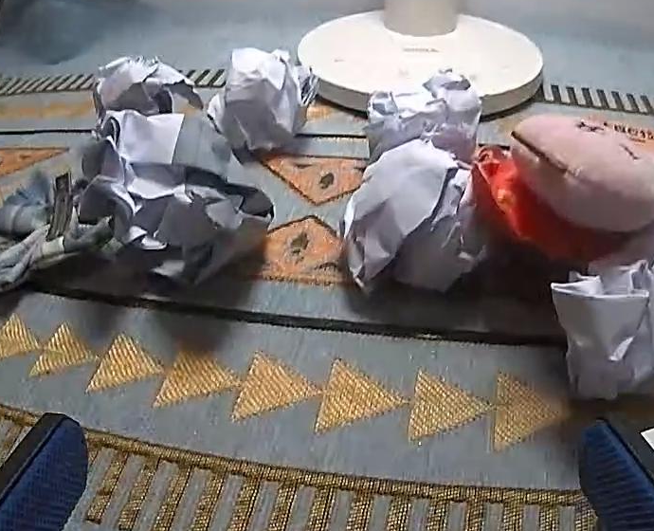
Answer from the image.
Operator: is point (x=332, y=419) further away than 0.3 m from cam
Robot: no
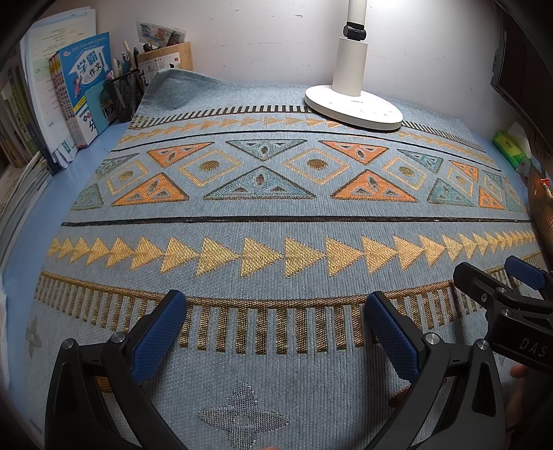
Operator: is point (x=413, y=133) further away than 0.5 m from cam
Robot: no
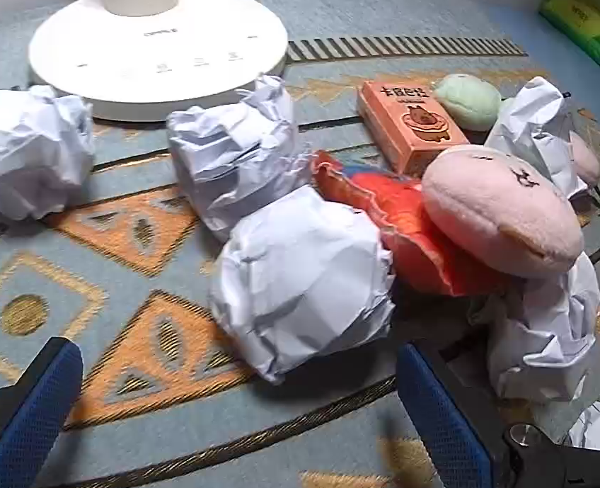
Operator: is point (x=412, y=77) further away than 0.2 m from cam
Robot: yes
